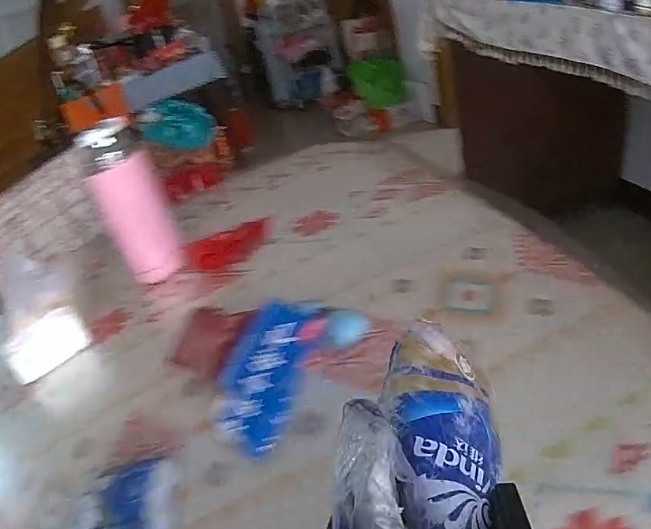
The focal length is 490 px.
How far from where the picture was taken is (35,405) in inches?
16.74

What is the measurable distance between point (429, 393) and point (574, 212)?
6.218 ft

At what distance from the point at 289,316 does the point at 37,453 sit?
0.278m

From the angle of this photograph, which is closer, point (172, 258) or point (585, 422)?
point (585, 422)

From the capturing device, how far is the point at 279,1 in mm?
3613

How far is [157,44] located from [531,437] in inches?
129.74

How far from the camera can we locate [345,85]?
3708 millimetres

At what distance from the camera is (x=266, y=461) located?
290 millimetres

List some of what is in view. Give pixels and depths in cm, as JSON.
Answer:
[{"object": "worktop", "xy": [590, 337], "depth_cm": 29.6}, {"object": "crumpled blue wrapper", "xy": [433, 478], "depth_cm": 9.1}]

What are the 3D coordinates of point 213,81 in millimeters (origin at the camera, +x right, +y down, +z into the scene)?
(-741, -1168, 2868)

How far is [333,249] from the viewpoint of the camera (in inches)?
18.67

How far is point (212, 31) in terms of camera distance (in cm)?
445.9

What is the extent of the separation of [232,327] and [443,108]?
9.012ft

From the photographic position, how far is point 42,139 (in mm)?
2893

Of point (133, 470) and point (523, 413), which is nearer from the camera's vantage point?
point (523, 413)

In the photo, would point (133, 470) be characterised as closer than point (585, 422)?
No

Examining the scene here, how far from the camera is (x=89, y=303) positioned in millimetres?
528

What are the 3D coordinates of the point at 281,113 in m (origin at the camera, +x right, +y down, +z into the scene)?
(-0.411, -1.300, 4.017)
